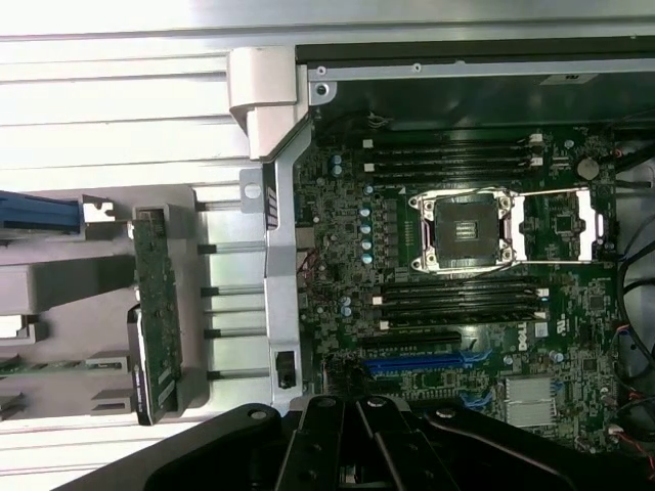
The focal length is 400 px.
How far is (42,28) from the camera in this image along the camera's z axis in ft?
1.198

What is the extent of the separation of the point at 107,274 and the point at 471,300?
31.2 cm

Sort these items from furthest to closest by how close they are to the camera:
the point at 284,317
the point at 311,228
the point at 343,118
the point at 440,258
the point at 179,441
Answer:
the point at 440,258 → the point at 311,228 → the point at 343,118 → the point at 284,317 → the point at 179,441

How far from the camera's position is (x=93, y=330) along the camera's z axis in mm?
367

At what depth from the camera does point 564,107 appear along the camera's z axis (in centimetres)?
30.5

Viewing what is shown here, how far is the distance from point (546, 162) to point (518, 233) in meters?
0.073

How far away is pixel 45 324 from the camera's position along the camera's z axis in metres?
0.364

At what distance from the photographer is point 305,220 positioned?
0.355 m

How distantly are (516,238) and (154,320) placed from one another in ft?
1.014

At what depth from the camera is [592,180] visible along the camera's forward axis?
36.2cm

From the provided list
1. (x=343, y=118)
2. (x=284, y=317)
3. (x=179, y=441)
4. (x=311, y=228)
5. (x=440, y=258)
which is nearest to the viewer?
(x=179, y=441)

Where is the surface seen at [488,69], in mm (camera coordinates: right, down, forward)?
(85, -95, 209)

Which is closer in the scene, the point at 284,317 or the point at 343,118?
the point at 284,317

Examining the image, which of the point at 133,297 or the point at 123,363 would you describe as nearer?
the point at 123,363

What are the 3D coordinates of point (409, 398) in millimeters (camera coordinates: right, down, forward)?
(76, 135, 365)

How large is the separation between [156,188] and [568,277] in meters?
0.385

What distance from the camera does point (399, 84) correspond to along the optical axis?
0.220 m

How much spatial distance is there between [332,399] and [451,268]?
0.894 feet

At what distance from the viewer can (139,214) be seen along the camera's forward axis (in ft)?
1.076

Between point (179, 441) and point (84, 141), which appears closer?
point (179, 441)

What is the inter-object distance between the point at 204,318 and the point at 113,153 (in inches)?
6.86

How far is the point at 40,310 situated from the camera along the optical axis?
23.3 cm

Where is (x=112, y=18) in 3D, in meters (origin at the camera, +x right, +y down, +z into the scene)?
(-0.197, -0.213, 0.366)
